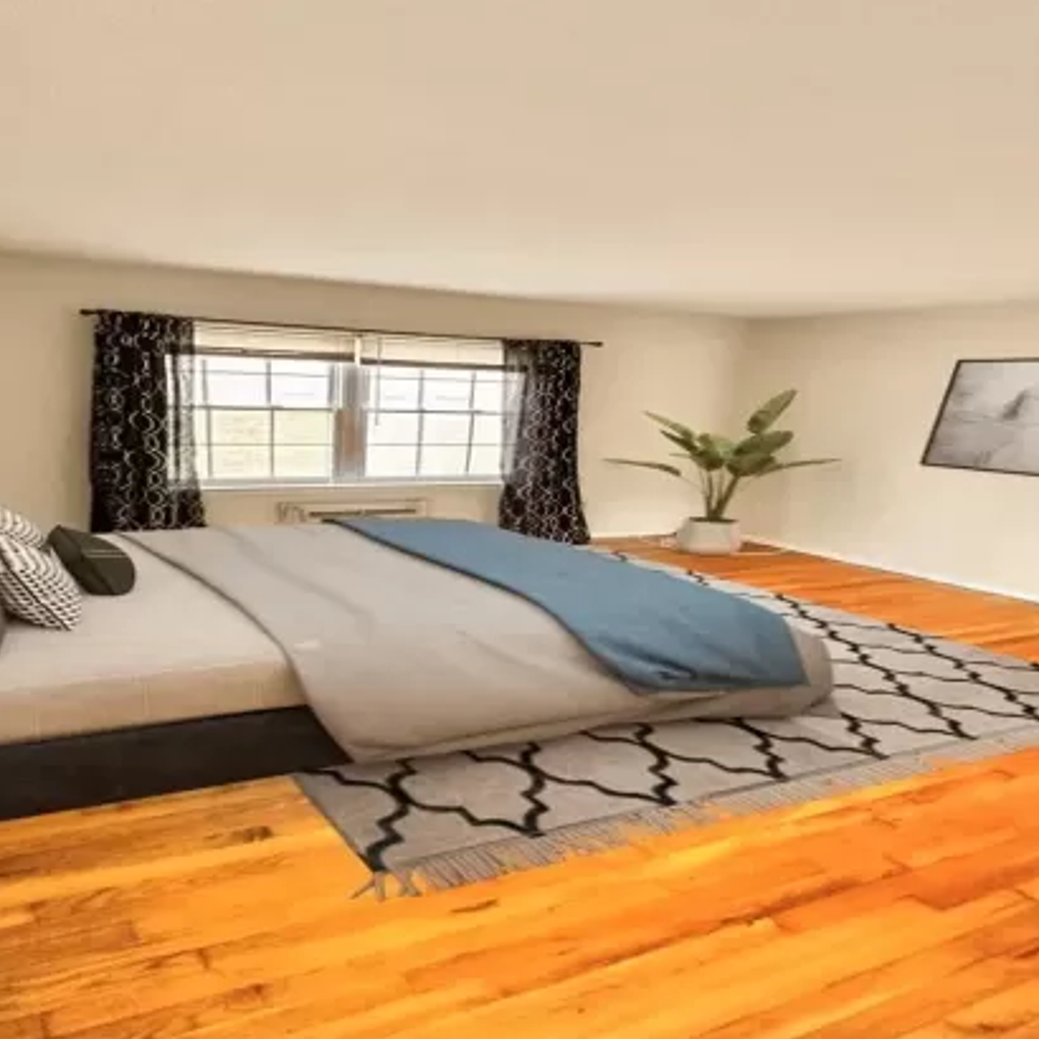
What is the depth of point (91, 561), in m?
2.852
